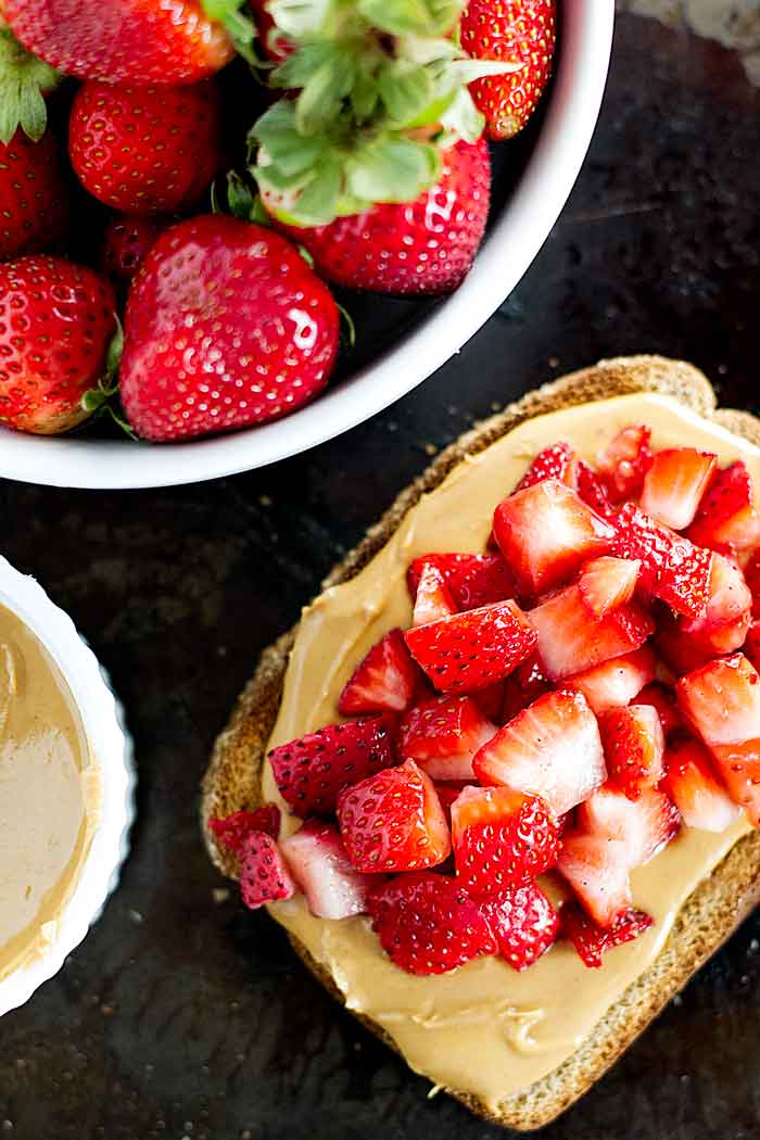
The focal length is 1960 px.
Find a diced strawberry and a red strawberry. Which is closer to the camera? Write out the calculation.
Diced strawberry: at (547, 751), depth ~ 40.2 cm
Red strawberry: at (407, 232), depth ~ 33.4 cm
Depths: 33.4 < 40.2
Closer to the camera: red strawberry
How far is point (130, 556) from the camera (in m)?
0.476
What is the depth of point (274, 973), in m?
0.468
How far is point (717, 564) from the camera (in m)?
0.414
